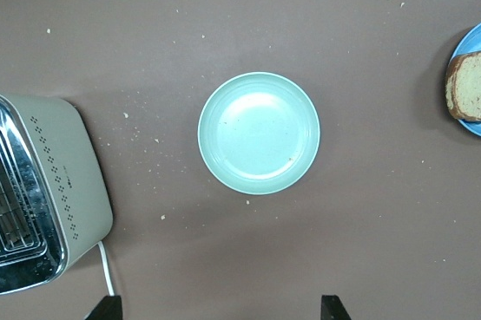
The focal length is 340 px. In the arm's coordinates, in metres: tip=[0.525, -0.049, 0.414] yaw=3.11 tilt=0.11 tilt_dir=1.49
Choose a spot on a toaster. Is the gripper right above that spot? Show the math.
Toaster: at (24, 193)
Going straight down, the gripper lands at: (239, 164)
Offset right in the picture: about -0.252 m
Offset up in the picture: about -0.001 m
Picture right, in the arm's axes = (cos(yaw), sin(yaw)) = (cos(3.11), sin(3.11)) = (-1.000, 0.032)
Picture up, in the arm's axes = (-sin(yaw), cos(yaw)) = (-0.032, -1.000)
Move = offset right * picture right + offset up * picture up = -0.252 * (-1.000, 0.032) + (-0.001) * (-0.032, -1.000) = (0.252, -0.007) m
New position = tip + move = (0.525, -0.049) + (0.252, -0.007) = (0.777, -0.056) m
Length of the move = sqrt(0.252^2 + (-0.007)^2) = 0.252 m
Lined up (within 0.02 m)? 0.252 >= 0.02, so no
